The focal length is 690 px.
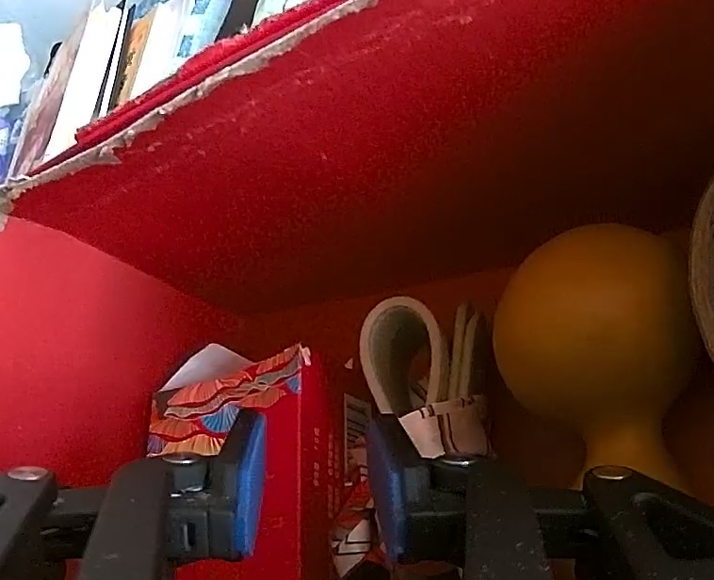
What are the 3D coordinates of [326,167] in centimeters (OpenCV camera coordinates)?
(-0.7, -3.0, 16.8)

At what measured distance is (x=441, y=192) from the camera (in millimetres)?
181

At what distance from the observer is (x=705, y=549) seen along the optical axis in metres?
0.073

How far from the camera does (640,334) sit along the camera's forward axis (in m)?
0.148

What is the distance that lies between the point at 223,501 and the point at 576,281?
9.8 cm

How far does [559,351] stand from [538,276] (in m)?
0.019

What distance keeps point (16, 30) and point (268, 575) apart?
67.3cm

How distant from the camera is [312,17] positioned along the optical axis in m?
0.135

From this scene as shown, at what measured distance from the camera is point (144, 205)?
194 mm

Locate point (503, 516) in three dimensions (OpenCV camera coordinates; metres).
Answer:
(0.018, 0.028, 0.081)

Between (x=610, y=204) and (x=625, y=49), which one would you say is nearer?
(x=625, y=49)

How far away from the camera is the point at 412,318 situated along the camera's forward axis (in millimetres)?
175

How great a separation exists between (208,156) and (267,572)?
0.381 ft

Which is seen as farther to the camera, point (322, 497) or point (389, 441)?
point (322, 497)

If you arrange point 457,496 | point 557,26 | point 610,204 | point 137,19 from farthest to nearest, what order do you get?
1. point 137,19
2. point 610,204
3. point 557,26
4. point 457,496

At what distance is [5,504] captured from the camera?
0.076 metres

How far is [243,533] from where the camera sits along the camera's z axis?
3.82 inches

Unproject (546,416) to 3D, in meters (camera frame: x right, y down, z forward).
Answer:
(0.047, 0.031, 0.165)

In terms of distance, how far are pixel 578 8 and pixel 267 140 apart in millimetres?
77

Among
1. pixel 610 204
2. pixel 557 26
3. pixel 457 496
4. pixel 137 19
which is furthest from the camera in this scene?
pixel 137 19

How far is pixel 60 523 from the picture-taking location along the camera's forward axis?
0.272 ft

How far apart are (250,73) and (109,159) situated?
52 millimetres

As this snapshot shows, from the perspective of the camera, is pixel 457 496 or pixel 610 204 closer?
pixel 457 496
